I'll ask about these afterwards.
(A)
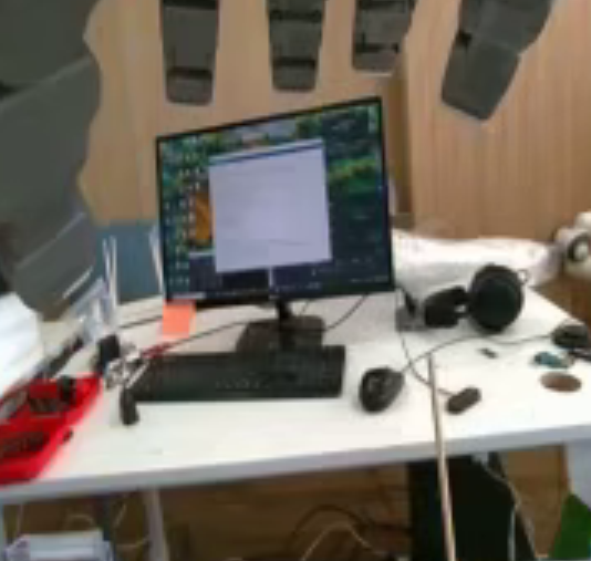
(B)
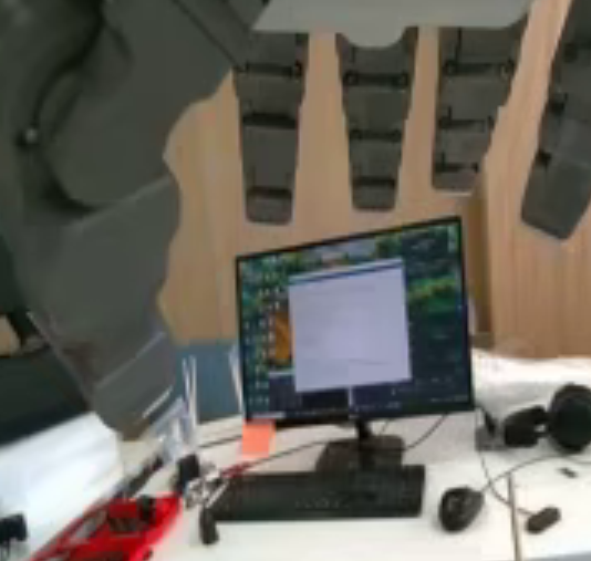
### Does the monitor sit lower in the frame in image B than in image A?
yes

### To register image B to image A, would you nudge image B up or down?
up

